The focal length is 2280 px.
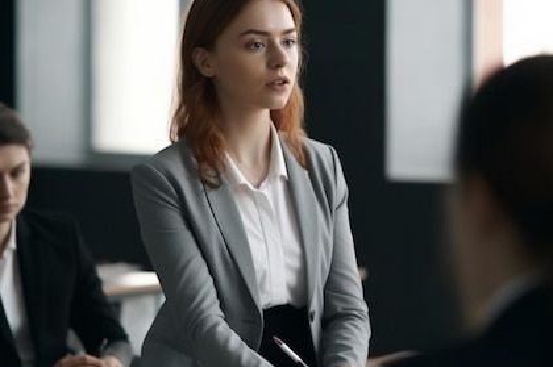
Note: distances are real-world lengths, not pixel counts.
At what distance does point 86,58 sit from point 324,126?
2.55 m

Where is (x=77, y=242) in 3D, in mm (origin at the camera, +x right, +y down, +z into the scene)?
(-504, 150, 5752)

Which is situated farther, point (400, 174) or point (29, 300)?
point (400, 174)

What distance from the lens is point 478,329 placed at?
209 centimetres

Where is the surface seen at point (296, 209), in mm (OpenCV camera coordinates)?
(40, 51, 4427)

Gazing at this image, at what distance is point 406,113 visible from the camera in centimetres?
965

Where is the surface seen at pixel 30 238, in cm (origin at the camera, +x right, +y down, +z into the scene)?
(-61, 14, 563)

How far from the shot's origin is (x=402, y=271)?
9.53 m

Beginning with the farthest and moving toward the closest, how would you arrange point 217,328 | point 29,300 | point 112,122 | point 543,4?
1. point 112,122
2. point 543,4
3. point 29,300
4. point 217,328

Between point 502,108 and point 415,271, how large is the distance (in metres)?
7.48

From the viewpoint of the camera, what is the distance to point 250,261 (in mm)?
4234

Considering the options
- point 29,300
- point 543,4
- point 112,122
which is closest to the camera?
point 29,300

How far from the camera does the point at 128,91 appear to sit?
11.8m

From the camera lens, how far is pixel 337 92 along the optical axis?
9760 millimetres

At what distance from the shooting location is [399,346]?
31.4 ft

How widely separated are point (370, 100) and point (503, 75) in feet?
24.8

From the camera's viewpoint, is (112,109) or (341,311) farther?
(112,109)

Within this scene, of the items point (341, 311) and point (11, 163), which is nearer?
point (341, 311)

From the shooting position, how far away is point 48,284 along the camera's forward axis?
18.3 ft

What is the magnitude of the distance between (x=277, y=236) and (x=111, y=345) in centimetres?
140

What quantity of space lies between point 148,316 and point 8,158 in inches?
111

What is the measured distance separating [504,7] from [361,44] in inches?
24.6

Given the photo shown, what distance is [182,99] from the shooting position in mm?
4603
